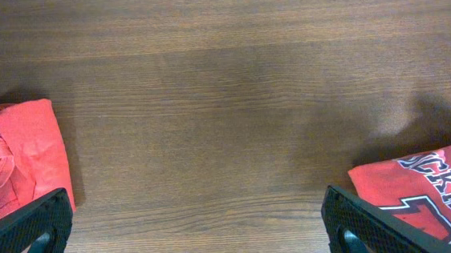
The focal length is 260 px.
Would a move to the left bring the gripper in line with the cloth seen at (4, 161)? Answer: yes
